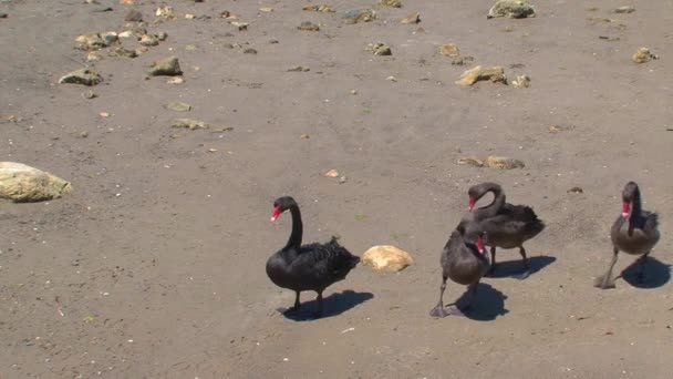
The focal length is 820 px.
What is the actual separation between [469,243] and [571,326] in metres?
1.31

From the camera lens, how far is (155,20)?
20156 mm

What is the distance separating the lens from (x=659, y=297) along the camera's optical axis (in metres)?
8.67

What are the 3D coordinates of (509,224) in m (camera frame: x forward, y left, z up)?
(9.38, -1.99, -0.40)

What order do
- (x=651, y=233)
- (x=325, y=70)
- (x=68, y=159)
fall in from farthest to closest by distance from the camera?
(x=325, y=70), (x=68, y=159), (x=651, y=233)

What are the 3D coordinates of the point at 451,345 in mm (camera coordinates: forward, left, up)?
(8016, -1126, -1528)

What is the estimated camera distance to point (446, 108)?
48.6ft

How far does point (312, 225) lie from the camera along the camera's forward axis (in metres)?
10.9

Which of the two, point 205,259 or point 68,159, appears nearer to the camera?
point 205,259

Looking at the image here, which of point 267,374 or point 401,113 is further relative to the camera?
point 401,113

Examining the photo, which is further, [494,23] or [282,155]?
[494,23]

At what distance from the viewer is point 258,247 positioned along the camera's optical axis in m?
10.3

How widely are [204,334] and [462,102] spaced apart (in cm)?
817

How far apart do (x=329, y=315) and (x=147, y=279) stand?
225 cm

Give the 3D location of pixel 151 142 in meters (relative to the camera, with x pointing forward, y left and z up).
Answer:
(13.48, 3.06, 0.78)

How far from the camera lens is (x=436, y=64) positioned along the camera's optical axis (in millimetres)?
17109

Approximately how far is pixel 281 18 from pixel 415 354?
14167 mm

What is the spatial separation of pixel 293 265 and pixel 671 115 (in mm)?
8608

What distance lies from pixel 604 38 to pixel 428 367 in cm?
1287

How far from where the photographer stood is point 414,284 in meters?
9.37

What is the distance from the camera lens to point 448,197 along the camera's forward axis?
11641 millimetres

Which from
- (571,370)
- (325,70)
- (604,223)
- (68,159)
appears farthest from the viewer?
(325,70)

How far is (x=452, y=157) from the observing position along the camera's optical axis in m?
12.9
